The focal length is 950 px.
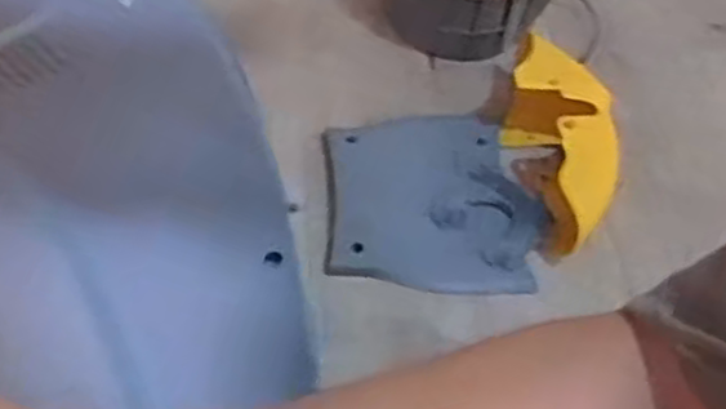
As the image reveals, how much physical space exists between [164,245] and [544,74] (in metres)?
0.863

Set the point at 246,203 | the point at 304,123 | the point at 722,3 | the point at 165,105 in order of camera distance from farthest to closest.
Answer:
1. the point at 722,3
2. the point at 304,123
3. the point at 246,203
4. the point at 165,105

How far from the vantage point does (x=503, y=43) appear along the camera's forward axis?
144.8cm

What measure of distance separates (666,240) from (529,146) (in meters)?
0.239

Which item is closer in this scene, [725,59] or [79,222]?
[79,222]

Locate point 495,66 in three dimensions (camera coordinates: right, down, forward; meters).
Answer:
(0.202, -0.210, 1.440)

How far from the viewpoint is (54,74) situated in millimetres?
418

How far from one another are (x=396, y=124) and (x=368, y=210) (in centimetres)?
16.1

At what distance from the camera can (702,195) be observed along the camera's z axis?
1.326 metres

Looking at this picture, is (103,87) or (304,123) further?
(304,123)

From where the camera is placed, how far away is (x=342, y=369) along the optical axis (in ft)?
3.731

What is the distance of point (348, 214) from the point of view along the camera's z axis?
1.235 m

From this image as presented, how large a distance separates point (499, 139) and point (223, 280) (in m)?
0.850

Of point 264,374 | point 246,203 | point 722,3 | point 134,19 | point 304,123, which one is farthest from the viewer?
point 722,3

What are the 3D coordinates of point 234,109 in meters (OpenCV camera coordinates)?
(-0.069, -0.051, 0.502)

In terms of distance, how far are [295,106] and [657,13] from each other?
25.29 inches

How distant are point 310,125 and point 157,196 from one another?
0.899 metres

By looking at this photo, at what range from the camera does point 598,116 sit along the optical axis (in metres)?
1.284

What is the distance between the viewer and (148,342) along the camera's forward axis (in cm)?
59.1

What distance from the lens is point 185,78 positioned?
1.526 feet

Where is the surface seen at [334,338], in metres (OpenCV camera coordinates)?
(-0.035, 0.163, 1.152)

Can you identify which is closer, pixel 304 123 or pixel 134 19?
pixel 134 19

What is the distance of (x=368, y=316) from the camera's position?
116.1 cm
